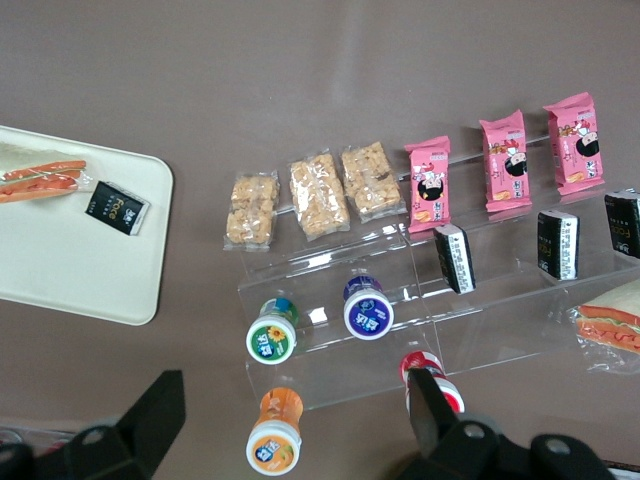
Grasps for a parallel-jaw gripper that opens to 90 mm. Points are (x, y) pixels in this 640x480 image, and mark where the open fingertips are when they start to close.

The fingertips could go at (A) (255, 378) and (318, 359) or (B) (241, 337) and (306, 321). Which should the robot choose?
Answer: B

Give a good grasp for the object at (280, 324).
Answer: [[244, 320], [304, 342]]

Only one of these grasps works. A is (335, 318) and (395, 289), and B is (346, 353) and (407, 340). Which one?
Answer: A

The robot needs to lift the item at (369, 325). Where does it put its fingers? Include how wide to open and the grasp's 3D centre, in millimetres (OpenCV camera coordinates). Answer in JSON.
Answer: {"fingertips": [[336, 315], [398, 301]], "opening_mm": 76, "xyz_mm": [51, 81, 460]}

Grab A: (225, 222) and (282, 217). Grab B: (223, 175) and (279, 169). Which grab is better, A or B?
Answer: A

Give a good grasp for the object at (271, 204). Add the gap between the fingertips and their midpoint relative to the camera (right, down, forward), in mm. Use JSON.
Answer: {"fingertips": [[224, 209], [284, 213]], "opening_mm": 87, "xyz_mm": [-101, -42, 554]}

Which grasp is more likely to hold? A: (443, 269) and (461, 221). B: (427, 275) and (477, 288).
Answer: B

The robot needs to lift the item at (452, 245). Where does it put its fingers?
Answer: [[432, 262], [472, 251]]

